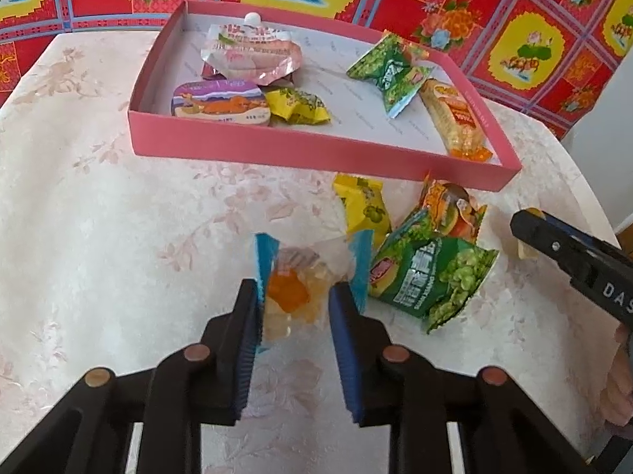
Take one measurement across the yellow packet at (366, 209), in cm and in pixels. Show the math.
Physical span ≈ 2.1 cm
Edge pixels: (346, 214), (384, 206)
Apparent span = √((384 − 346)² + (214 − 206)²) = 39 px
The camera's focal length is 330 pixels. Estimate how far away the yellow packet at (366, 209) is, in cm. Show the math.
Depth = focal length × physical span ÷ apparent span = 330 × 2.1 ÷ 39 = 17.8 cm
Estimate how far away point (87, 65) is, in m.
0.21
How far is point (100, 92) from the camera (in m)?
0.20
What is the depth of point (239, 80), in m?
0.21
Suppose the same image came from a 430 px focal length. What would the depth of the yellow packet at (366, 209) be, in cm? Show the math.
Depth = focal length × physical span ÷ apparent span = 430 × 2.1 ÷ 39 = 23.2 cm
